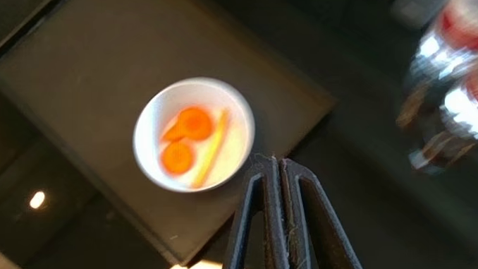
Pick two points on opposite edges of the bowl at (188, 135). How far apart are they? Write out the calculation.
Actual span ≈ 13.2 cm
Edges: (134, 135), (254, 135)
Span in the image = 254 − 134 = 120 px
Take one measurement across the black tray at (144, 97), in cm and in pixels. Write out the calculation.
Actual span ≈ 25.9 cm
Edges: (79, 168), (223, 12)
Span in the image = √((223 − 79)² + (168 − 12)²) = 212 px
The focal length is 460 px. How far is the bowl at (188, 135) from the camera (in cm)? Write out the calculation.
Distance = focal length × actual span ÷ span in the image = 460 × 13.2 ÷ 120 = 50.6 cm
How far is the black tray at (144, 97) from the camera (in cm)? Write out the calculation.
Distance = focal length × actual span ÷ span in the image = 460 × 25.9 ÷ 212 = 56.2 cm
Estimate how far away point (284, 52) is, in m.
0.549
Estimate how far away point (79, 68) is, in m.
0.556
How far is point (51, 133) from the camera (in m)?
0.541
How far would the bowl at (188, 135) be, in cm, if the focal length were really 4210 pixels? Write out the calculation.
Distance = focal length × actual span ÷ span in the image = 4210 × 13.2 ÷ 120 = 463.1 cm
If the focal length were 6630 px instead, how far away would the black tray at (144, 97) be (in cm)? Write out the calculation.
Distance = focal length × actual span ÷ span in the image = 6630 × 25.9 ÷ 212 = 810.0 cm
